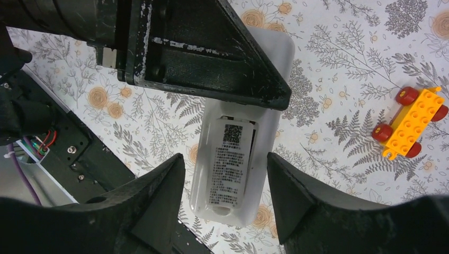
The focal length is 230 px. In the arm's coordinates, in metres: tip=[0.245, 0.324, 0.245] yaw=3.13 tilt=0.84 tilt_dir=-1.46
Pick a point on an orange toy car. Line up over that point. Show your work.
Orange toy car: at (423, 109)
Going straight down, the gripper lands at: (225, 157)
Offset right in the image ≈ 0.253 m
Offset up in the image ≈ 0.038 m
Image right, in the arm's axes = (cos(yaw), sin(yaw)) = (cos(3.13), sin(3.13)) = (-1.000, 0.012)
Image up, in the arm's axes = (-sin(yaw), cos(yaw)) = (-0.012, -1.000)
Move = offset right × image right + offset up × image up = 0.253 × (-1.000, 0.012) + 0.038 × (-0.012, -1.000) = (-0.253, -0.035) m
New position = tip + move = (0.245, 0.324) + (-0.253, -0.035) = (-0.008, 0.289) m
Length of the move = √((-0.253)² + (-0.035)²) = 0.255 m
Lined up before moving (within 0.02 m)? 0.255 ≥ 0.02, so no
